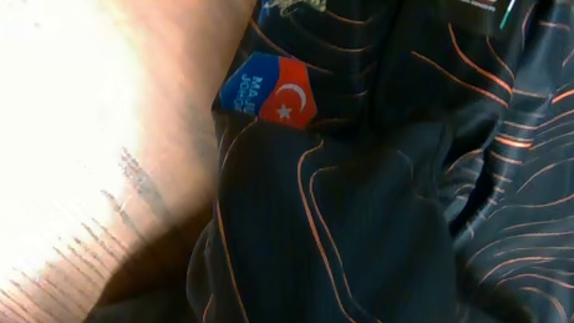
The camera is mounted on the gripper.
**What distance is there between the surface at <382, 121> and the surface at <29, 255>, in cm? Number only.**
16.7

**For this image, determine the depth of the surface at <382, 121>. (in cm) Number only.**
18.1

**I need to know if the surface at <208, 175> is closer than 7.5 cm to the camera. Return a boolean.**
false

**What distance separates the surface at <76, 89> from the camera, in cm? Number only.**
15.3

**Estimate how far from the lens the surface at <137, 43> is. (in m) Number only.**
0.154

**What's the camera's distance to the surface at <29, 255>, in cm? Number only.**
16.9

